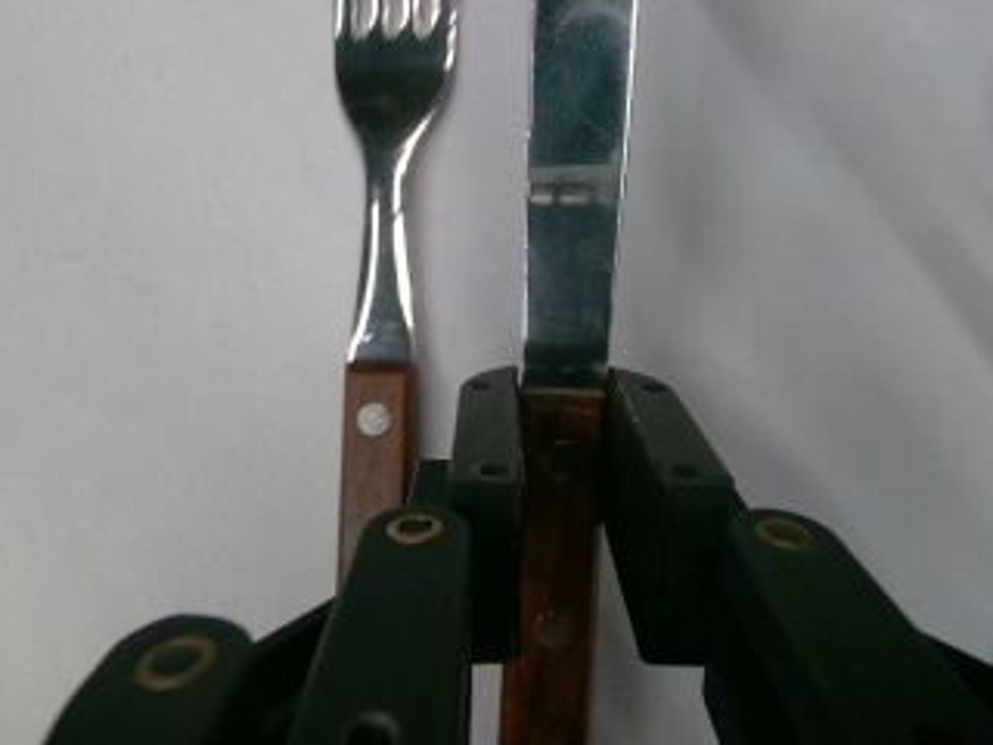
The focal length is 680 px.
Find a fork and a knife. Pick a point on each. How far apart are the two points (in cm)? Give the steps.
Fork: pixel (395, 35), depth ≈ 13.2 cm
Knife: pixel (581, 38), depth ≈ 8.4 cm
Offset in the image plane ≈ 3.9 cm
Depth offset = 13.2 - 8.4 = 4.8 cm
Straight-line distance = √(offset in the image plane² + depth offset²) = √(3.9² + 4.8²) = 6.2 cm
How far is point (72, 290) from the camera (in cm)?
13.6
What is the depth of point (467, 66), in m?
0.131
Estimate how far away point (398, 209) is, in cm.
13.1
